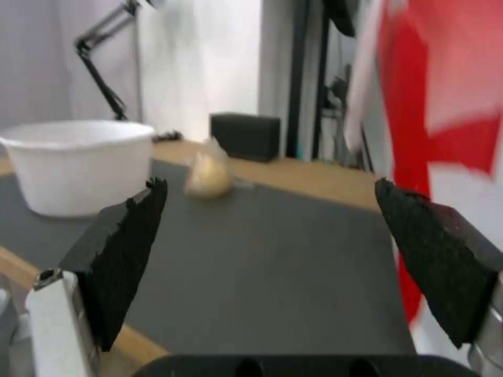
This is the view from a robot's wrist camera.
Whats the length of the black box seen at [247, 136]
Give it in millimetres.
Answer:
214
